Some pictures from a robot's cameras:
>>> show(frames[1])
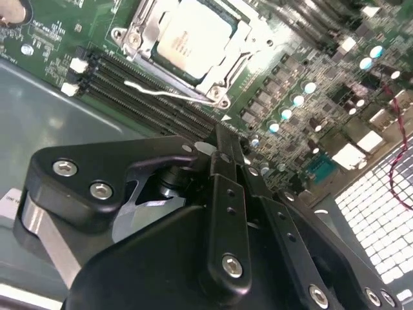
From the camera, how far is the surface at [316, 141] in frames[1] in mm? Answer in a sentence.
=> The surface at [316, 141] in frames[1] appears at a camera distance of 231 millimeters.
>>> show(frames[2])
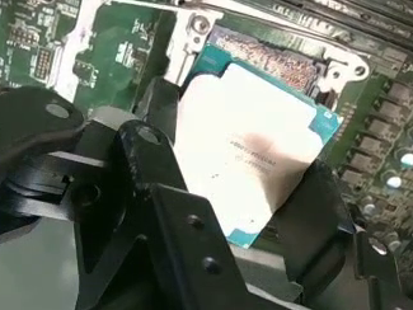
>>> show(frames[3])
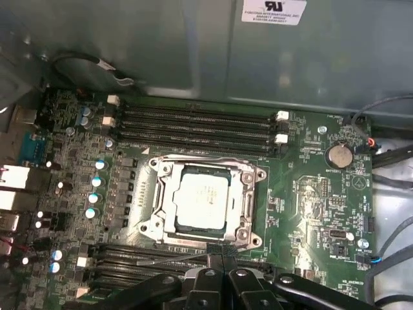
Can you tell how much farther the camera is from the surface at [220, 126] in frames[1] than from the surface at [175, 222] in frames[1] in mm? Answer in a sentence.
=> From the viewpoint, the surface at [220, 126] in frames[1] is farther than the surface at [175, 222] in frames[1] by approximately 78 millimeters.
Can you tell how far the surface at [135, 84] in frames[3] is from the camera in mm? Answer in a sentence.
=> The distance from the camera to the surface at [135, 84] in frames[3] is 233 millimeters.
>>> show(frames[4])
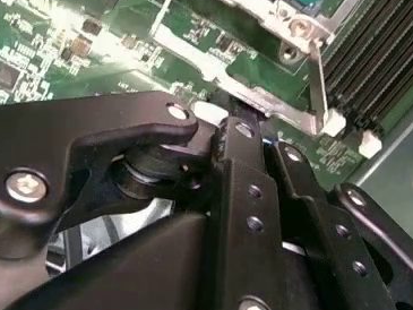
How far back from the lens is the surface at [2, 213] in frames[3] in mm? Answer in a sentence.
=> The z-distance from the camera to the surface at [2, 213] in frames[3] is 208 millimeters.
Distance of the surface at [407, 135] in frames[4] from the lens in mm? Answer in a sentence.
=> Relative to the camera, the surface at [407, 135] in frames[4] sits at a depth of 204 millimeters.
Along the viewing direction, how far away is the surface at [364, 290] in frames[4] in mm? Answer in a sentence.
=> From the look of it, the surface at [364, 290] in frames[4] is 81 millimeters from the camera.
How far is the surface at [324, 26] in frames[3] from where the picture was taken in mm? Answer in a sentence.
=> The depth at the surface at [324, 26] in frames[3] is 137 millimeters.
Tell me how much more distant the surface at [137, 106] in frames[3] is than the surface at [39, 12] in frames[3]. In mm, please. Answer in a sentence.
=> The additional distance from the camera to the surface at [137, 106] in frames[3], beyond the surface at [39, 12] in frames[3], is 85 millimeters.
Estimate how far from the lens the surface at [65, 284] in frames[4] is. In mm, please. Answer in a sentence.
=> The depth of the surface at [65, 284] in frames[4] is 64 millimeters.
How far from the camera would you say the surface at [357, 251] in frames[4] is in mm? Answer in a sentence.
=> Measured from the camera, the surface at [357, 251] in frames[4] is 92 millimeters away.
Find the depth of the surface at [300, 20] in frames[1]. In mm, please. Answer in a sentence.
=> The depth of the surface at [300, 20] in frames[1] is 178 millimeters.
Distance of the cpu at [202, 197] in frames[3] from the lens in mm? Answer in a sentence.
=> The cpu at [202, 197] in frames[3] appears at a camera distance of 215 millimeters.
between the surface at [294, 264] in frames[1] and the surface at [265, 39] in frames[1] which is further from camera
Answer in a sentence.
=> Of the surface at [294, 264] in frames[1] and the surface at [265, 39] in frames[1], the camera is farther from the surface at [265, 39] in frames[1].
